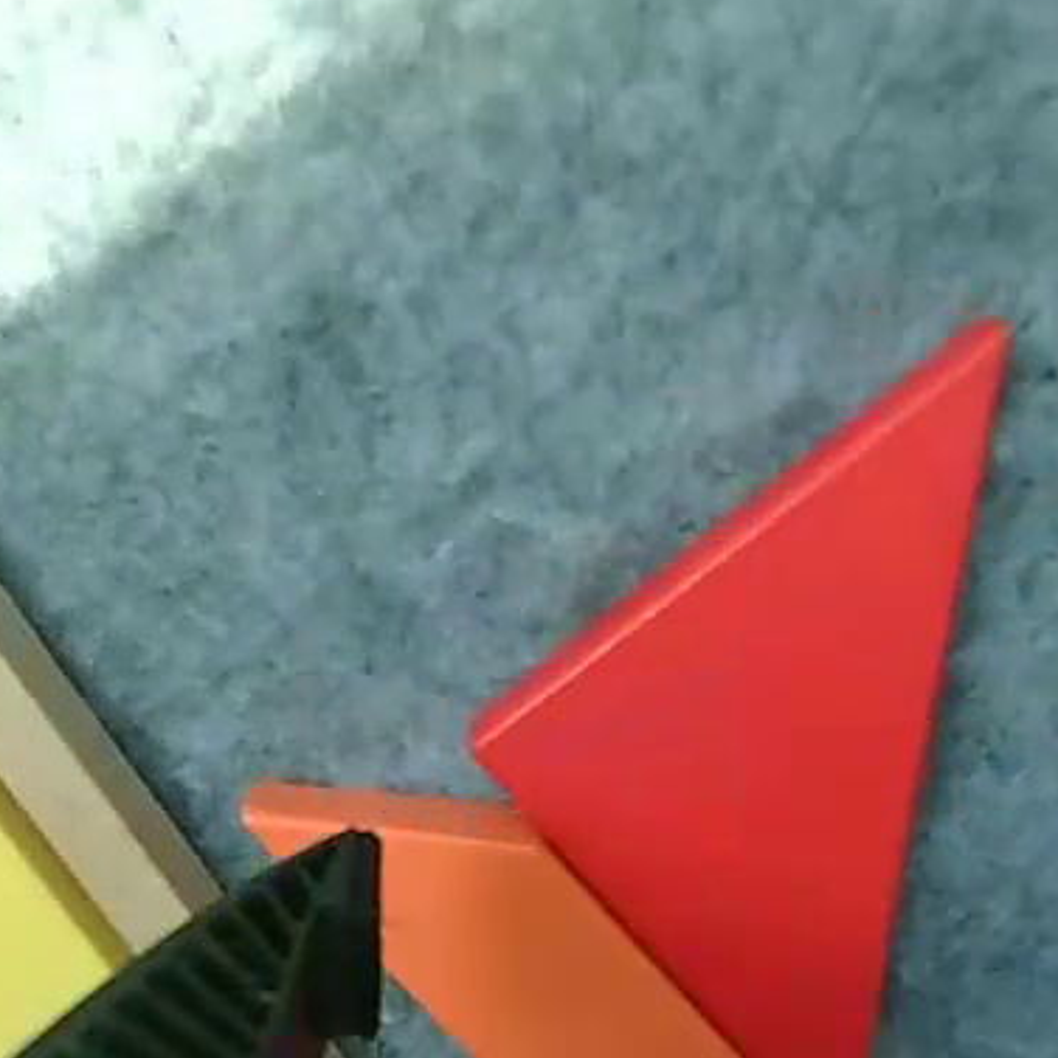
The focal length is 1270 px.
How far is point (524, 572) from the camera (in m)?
0.136
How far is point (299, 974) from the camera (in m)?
0.103
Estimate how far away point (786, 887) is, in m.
0.136
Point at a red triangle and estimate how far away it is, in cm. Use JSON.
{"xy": [716, 749], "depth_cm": 13.1}
